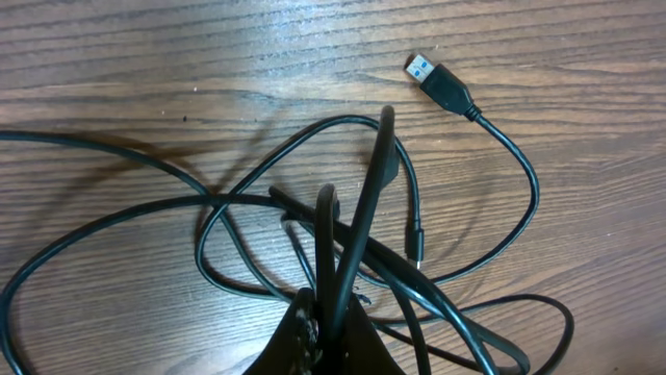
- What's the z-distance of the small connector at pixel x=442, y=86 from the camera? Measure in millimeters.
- 194 mm.
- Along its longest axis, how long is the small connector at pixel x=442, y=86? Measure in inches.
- 2.2 in.
